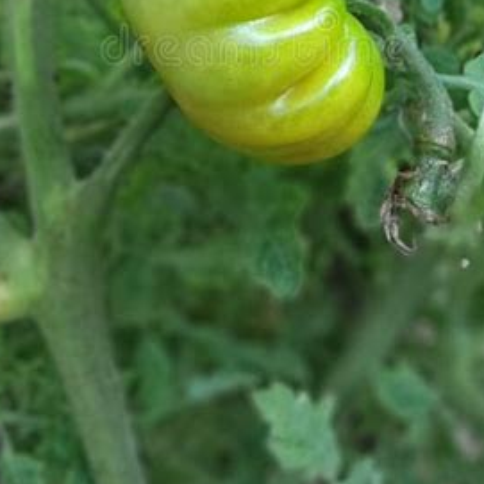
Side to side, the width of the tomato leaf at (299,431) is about 2cm.
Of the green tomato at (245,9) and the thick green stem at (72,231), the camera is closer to the green tomato.
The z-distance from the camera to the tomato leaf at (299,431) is 52cm.
